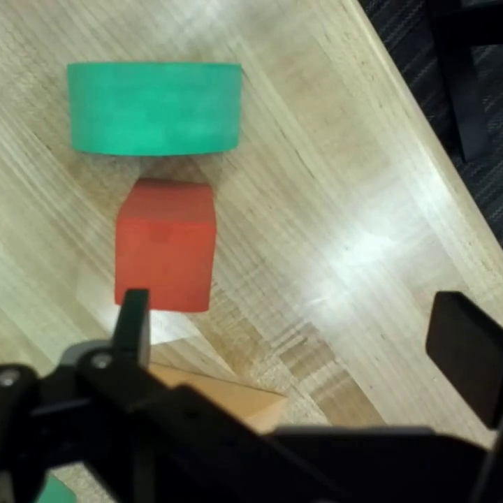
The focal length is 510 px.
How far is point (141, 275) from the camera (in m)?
0.191
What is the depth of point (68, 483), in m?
0.317
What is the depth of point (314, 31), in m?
0.236
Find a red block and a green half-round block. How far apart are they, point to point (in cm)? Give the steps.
Red block: pixel (165, 229), depth ≈ 18.6 cm
Green half-round block: pixel (154, 109), depth ≈ 21.0 cm
Offset in the image plane ≈ 5.1 cm
Depth offset = 21.0 - 18.6 = 2.4 cm
Straight-line distance = √(offset in the image plane² + depth offset²) = √(5.1² + 2.4²) = 5.6 cm
